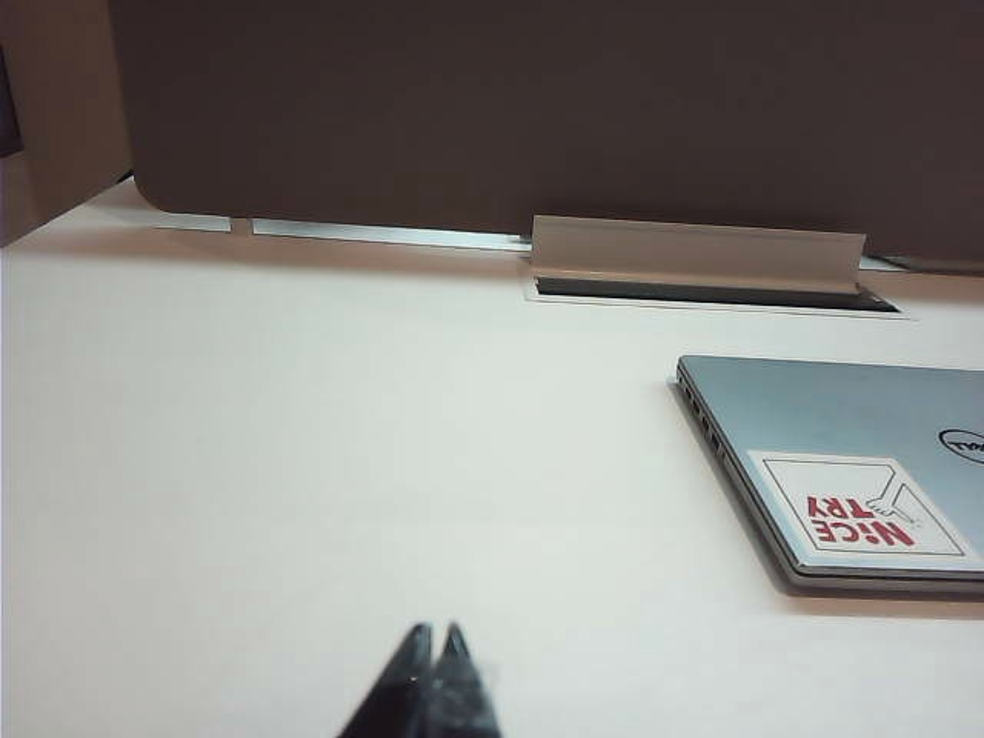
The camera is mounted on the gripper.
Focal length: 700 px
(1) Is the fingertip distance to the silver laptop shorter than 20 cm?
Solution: No.
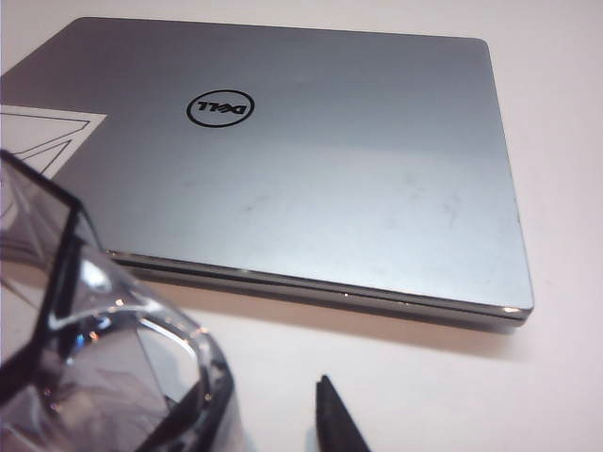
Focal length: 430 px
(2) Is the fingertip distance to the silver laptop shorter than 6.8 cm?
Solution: No.
